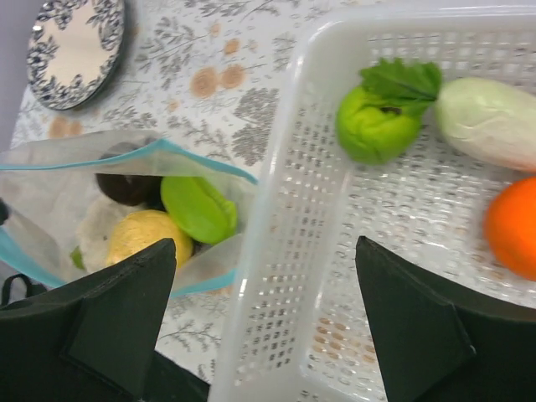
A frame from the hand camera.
1. In which direction, rightward or leftward from the camera, would a sideways sweep of the yellow toy lemon bring it into contact with the toy orange @ (511, 226)?
Rightward
2. If you widened the canvas to add room next to the dark toy plum on the side away from the toy orange @ (511, 226), which edge would you extend, right or left?
Left
3. Suppose another picture is butted against this photo's right edge. Is the dark toy plum nearer that shared border than the opposite edge?
No
4. From the camera's view, which side of the gripper is the yellow toy lemon on, right or left?
Left
